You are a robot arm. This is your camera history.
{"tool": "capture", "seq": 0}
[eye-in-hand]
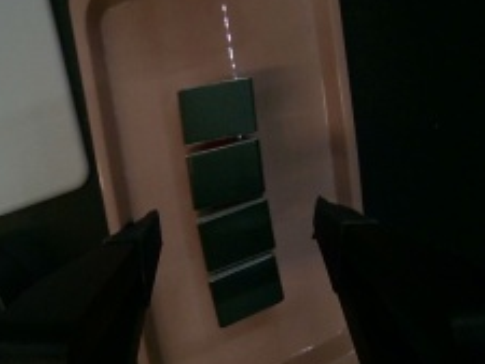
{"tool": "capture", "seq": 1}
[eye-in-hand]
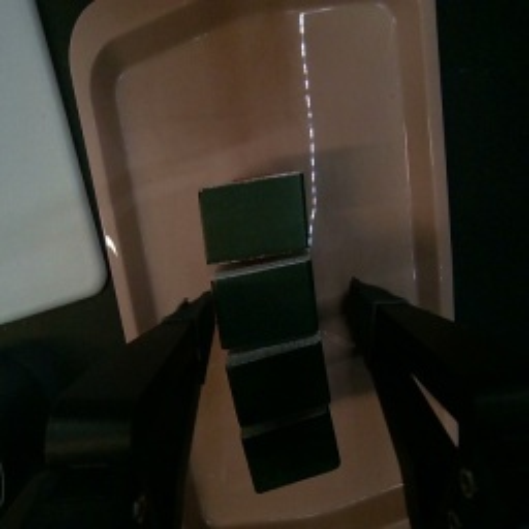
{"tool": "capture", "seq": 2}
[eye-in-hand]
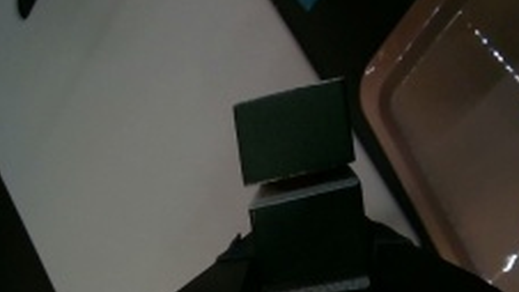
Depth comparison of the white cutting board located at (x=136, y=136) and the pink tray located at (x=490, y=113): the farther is the white cutting board.
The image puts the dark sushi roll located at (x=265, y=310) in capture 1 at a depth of 12.4cm.
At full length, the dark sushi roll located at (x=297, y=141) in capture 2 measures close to 3.5cm.
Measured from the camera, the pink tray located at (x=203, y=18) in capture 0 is 20.2cm away.
